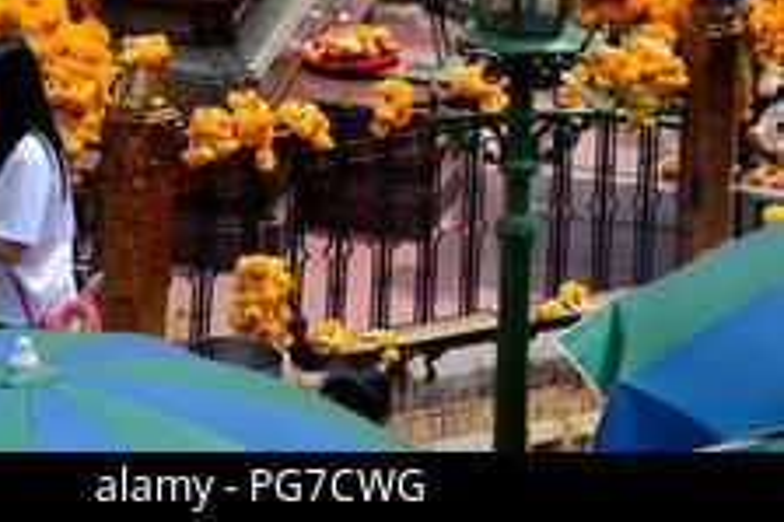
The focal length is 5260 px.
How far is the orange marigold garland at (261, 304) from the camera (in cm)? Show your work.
Edge pixels: (277, 255), (277, 352)
Physical span ≈ 26.3 cm
Apparent span = 352 - 255 = 97 px
Distance = focal length * physical span / apparent span = 5260 * 26.3 / 97 = 1426.2 cm
